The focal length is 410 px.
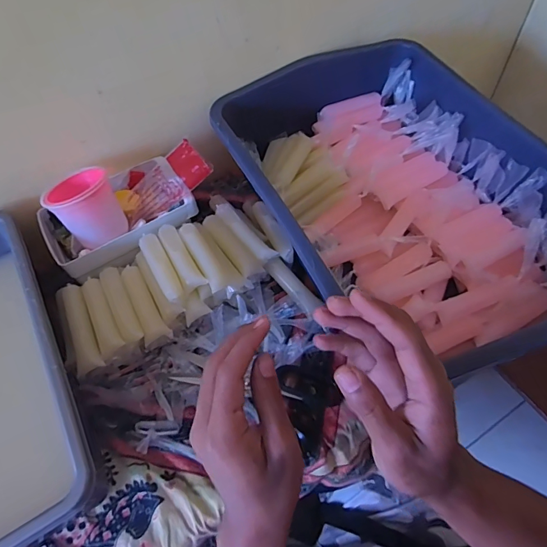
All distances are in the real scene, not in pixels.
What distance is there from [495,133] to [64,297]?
615 mm

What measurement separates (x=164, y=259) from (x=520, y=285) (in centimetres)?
43.8

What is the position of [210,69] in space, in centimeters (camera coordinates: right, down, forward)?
(-8.9, -28.6, 56.2)

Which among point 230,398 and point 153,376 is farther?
point 153,376

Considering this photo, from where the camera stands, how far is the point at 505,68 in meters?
0.953

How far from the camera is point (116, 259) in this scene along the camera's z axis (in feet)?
1.803

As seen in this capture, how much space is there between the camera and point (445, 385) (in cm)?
28.6

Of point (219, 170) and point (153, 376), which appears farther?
point (219, 170)

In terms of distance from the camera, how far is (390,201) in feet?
1.946

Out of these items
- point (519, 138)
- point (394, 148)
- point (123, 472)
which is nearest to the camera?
point (123, 472)

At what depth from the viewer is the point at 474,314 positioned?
50.7 centimetres

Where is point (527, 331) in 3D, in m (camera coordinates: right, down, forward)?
(0.249, 0.057, 0.407)

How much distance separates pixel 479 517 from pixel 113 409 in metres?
0.394

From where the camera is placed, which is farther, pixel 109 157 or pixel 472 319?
pixel 109 157

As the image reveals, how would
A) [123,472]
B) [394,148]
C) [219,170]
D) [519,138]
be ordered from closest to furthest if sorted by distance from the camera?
[123,472] → [519,138] → [394,148] → [219,170]

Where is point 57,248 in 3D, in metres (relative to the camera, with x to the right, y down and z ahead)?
(-0.306, -0.036, 0.579)

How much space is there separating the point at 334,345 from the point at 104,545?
33.1 cm

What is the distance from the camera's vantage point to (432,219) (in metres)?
0.571

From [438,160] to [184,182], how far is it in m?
0.377

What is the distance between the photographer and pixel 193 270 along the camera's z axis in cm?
51.6

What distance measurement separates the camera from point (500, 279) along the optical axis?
1.664 ft

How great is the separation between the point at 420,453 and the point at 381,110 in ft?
1.841

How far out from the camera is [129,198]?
0.574 meters
